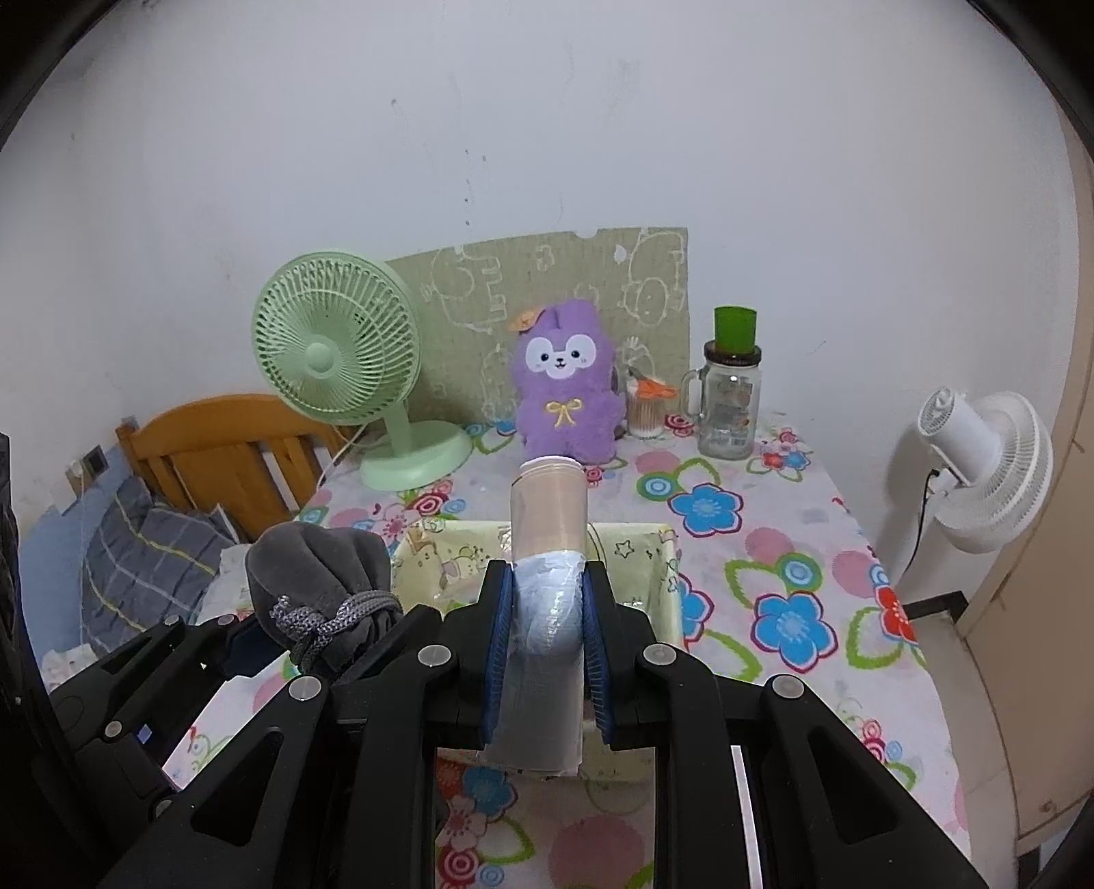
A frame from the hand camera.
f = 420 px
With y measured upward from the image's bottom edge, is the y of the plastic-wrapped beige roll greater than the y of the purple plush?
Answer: no
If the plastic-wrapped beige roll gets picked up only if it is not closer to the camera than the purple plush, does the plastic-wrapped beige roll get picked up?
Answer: no
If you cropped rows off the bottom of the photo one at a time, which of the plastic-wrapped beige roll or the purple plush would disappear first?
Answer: the plastic-wrapped beige roll
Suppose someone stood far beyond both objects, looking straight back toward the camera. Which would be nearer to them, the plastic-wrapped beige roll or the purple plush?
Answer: the purple plush
